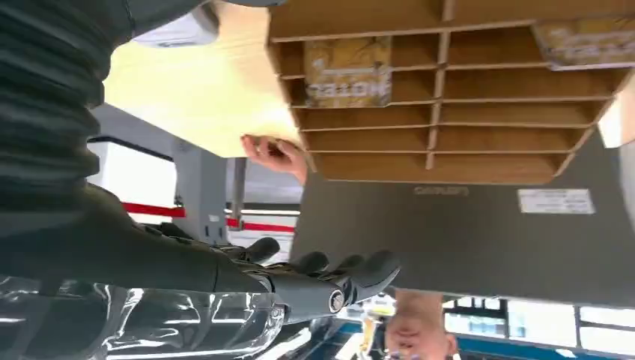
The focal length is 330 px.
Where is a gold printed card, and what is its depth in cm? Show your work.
Location: (347, 71)
Edge pixels: (305, 73), (392, 71)
Size in the image = √((392 − 305)² + (73 − 71)²) = 87 px
True size ≈ 5.8 cm
Depth = focal length × true size ÷ size in the image = 330 × 5.8 ÷ 87 = 22.0 cm
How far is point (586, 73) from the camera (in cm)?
20.2
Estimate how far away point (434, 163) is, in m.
0.29
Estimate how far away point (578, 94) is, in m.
0.20
